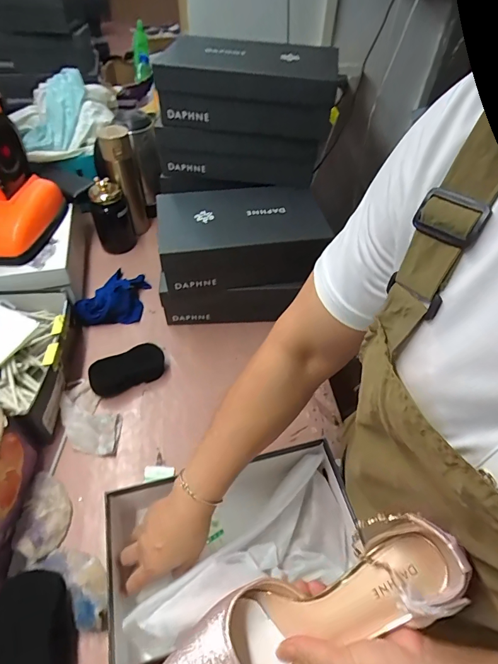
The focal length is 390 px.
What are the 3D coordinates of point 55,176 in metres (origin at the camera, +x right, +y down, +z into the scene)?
(-0.410, -0.330, 0.818)

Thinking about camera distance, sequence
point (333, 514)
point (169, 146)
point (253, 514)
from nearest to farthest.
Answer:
point (333, 514) → point (253, 514) → point (169, 146)

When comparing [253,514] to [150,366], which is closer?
[253,514]

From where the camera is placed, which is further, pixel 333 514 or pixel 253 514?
pixel 253 514

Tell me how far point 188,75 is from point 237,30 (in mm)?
512

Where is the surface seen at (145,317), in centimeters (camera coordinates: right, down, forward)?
(-20.5, -2.8, 76.7)

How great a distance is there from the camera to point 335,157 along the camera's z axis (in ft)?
3.072

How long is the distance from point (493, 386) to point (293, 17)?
84.6cm

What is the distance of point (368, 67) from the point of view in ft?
2.786

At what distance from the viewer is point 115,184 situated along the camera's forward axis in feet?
2.704

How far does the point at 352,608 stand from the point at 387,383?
7.63 inches

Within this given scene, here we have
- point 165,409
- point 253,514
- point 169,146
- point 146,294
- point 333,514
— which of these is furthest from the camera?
point 146,294

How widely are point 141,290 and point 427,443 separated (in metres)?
0.679

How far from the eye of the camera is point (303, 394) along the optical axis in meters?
0.405

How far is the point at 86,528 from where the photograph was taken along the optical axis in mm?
532

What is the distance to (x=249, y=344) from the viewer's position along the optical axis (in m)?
0.723

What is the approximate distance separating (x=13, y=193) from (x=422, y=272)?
756 mm

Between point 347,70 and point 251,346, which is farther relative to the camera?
point 347,70

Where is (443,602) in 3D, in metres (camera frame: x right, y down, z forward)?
(0.129, 0.180, 0.256)

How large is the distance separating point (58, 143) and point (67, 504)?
771 mm

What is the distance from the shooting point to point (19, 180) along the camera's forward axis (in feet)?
2.362

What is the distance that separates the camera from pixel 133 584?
0.458m

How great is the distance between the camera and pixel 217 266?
2.147 feet
